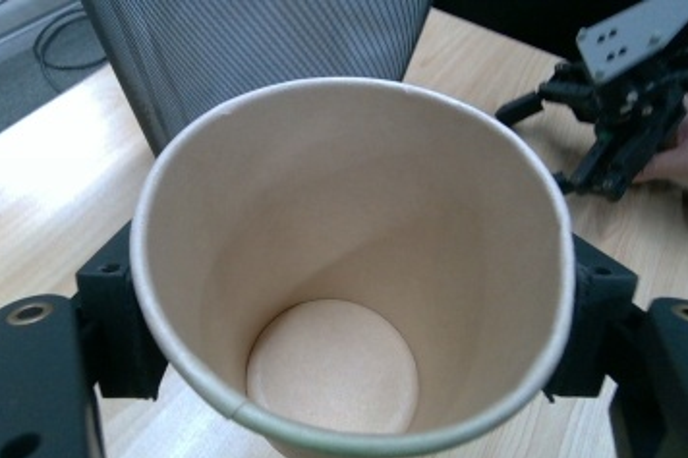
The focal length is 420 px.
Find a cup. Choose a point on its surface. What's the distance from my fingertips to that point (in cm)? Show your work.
Where the fingertips would meet: pixel (346, 239), depth ≈ 11.2 cm
Cup: pixel (352, 256), depth ≈ 14.3 cm
Ahead = object depth - fingertip depth = 14.3 - 11.2 = 3.1 cm
Right of the fingertips ≈ 0.5 cm
Down from the fingertips ≈ 0.6 cm
Total distance = √(ahead² + right² + down²) = √(3.1² + 0.5² + 0.6²) = 3.2 cm
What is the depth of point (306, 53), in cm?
20.2
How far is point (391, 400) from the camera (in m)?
0.135
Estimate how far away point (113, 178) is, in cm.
36.2
